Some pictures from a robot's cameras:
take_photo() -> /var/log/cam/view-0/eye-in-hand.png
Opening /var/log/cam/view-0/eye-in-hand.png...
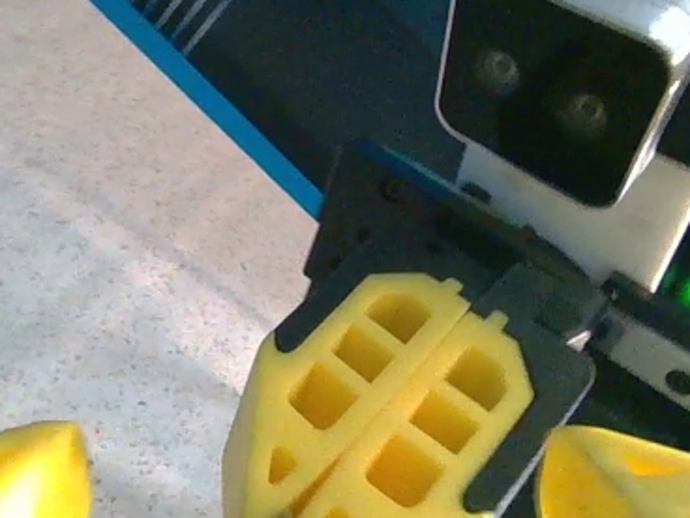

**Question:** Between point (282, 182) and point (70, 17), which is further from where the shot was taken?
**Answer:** point (282, 182)

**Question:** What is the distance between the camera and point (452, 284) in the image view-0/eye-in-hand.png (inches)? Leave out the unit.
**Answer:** 6.0

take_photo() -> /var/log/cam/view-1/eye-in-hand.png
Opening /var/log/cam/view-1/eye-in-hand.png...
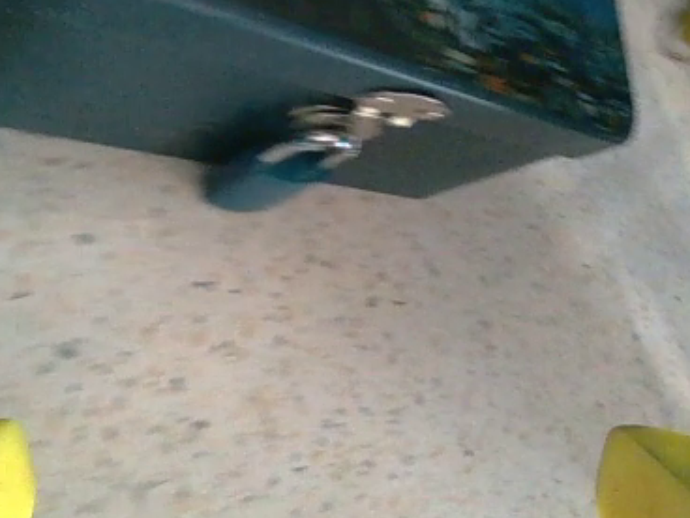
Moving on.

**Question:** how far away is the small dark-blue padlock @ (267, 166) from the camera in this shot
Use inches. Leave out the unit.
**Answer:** 6.9

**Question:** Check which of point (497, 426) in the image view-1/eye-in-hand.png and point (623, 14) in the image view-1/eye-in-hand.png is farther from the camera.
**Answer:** point (623, 14) in the image view-1/eye-in-hand.png

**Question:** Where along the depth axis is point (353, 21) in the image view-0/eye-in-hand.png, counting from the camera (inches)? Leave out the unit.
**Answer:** 25.3

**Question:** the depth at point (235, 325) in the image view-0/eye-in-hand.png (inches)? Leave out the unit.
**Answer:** 19.9

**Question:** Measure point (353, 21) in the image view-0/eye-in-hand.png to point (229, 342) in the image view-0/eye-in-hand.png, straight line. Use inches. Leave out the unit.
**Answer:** 12.6

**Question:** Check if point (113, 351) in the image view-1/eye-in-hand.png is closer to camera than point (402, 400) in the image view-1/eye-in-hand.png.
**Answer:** Yes

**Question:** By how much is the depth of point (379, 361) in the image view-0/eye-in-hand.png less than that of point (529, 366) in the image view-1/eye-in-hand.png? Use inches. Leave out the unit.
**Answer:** 5.4

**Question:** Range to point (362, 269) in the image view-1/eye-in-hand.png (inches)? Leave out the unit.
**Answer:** 9.0

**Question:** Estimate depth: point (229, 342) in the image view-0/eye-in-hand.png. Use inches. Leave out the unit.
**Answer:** 19.3

